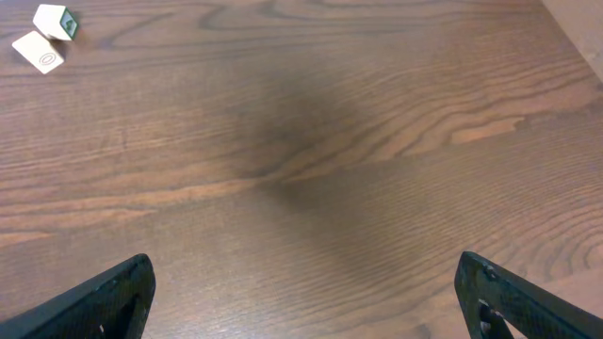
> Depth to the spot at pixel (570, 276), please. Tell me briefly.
That's 340 mm.
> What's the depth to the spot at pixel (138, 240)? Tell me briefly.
Somewhere near 316 mm.
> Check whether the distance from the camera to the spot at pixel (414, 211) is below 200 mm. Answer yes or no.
No
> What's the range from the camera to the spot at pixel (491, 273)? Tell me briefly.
Looks like 81 mm.
